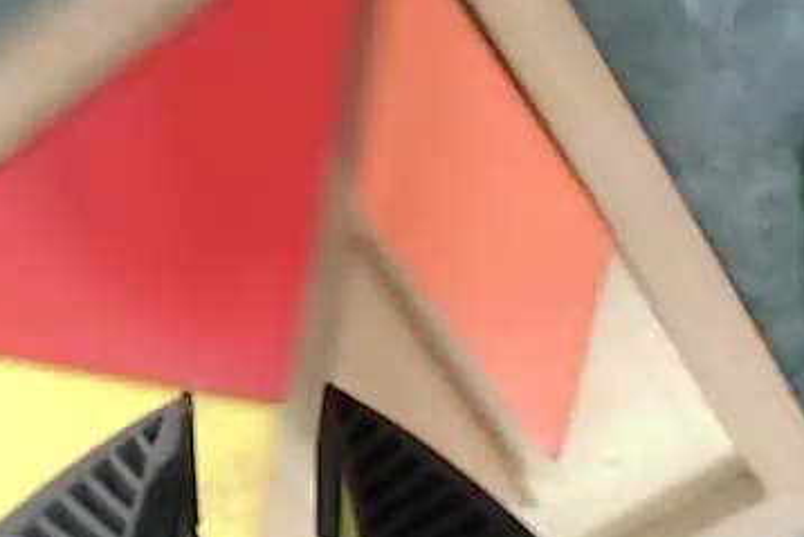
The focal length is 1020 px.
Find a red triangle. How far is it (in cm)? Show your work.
Position in the image: (142, 243)
Edge pixels: (82, 99), (291, 367)
Size in pixels = √((291 − 82)² + (367 − 99)²) = 340 px
Physical size ≈ 4.5 cm
Distance = focal length × physical size / size in pixels = 1020 × 4.5 / 340 = 13.5 cm
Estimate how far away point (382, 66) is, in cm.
12.5
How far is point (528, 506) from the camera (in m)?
0.15
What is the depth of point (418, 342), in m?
0.14
